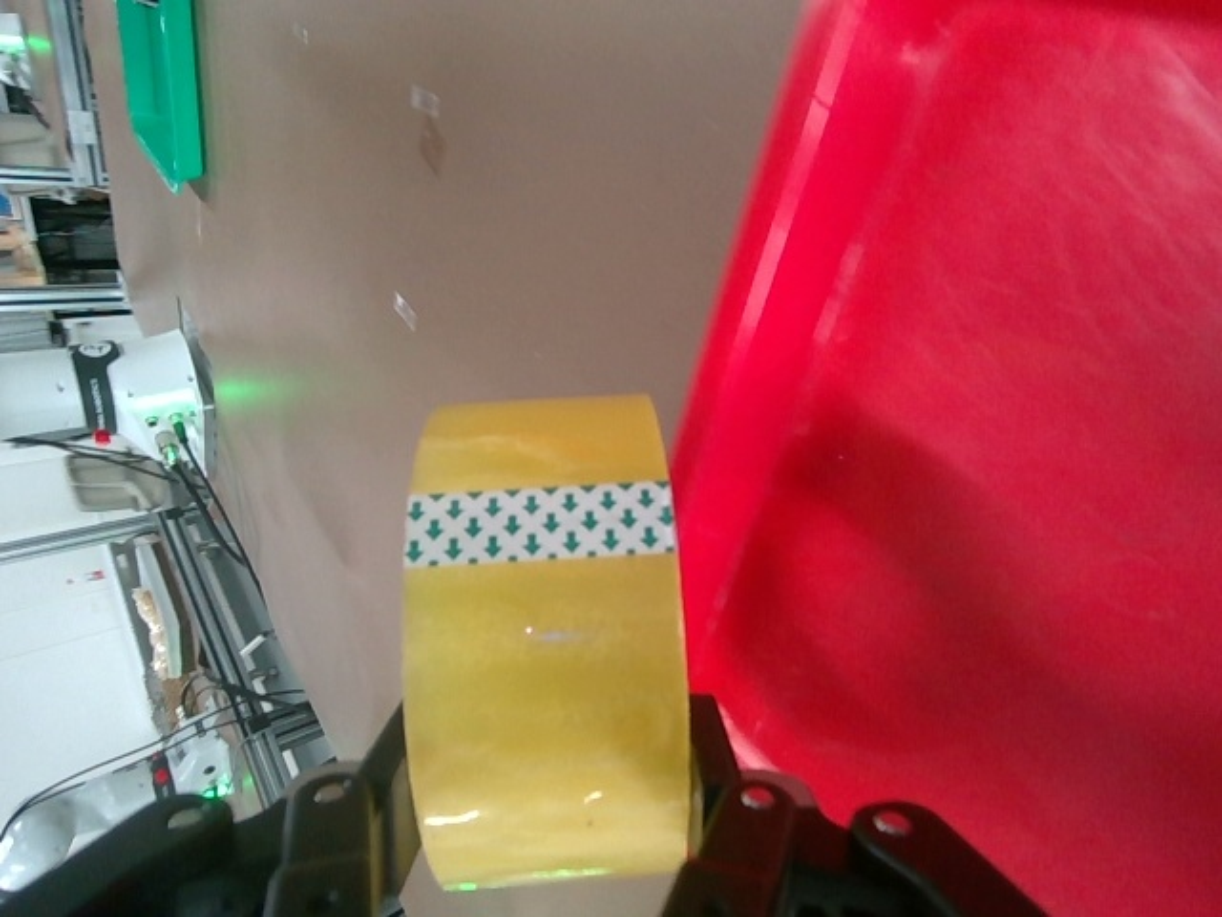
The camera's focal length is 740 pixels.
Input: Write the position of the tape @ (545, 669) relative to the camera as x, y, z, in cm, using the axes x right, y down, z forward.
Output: (-1.1, 3.4, 11.9)
